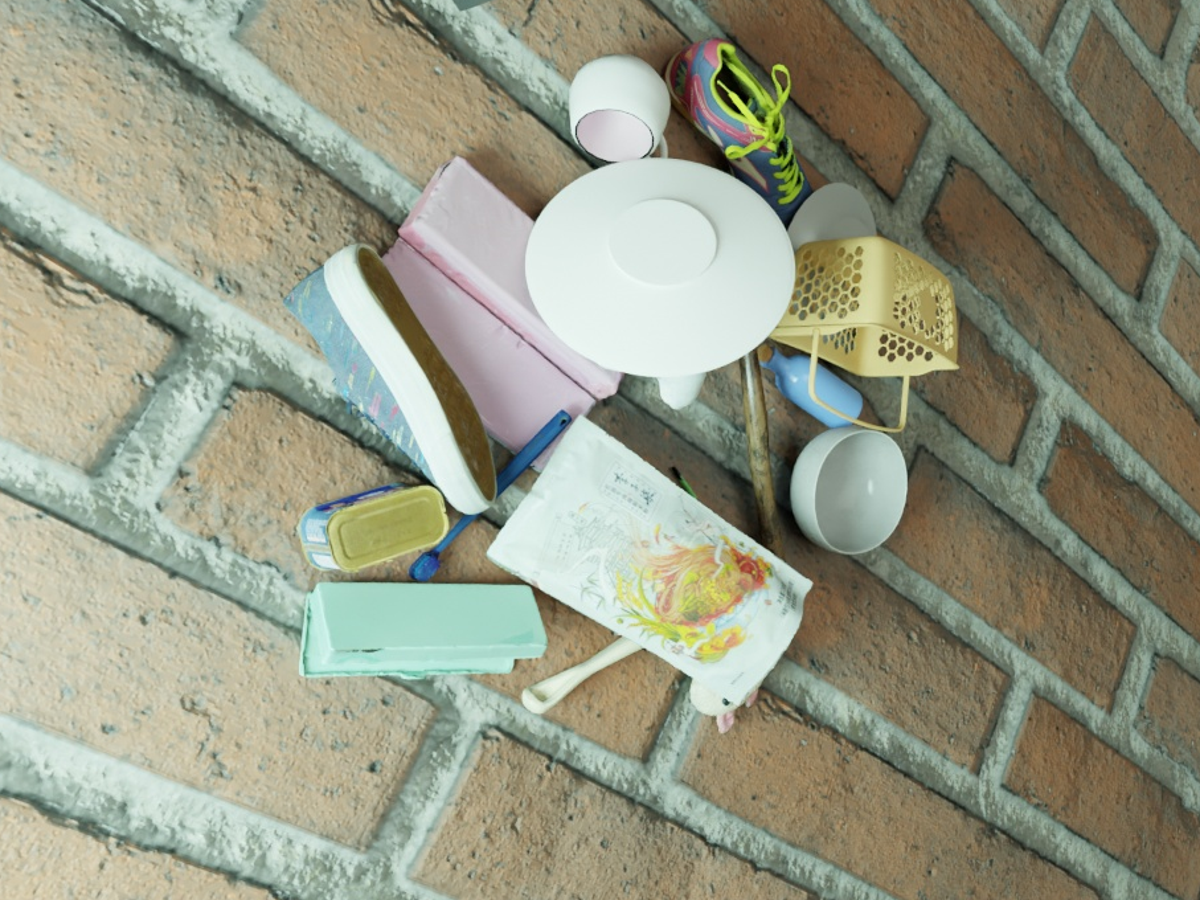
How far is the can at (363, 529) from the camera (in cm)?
95.4
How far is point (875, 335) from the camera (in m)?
1.14
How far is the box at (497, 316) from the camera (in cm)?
103.6
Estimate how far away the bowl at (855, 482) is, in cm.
126.1
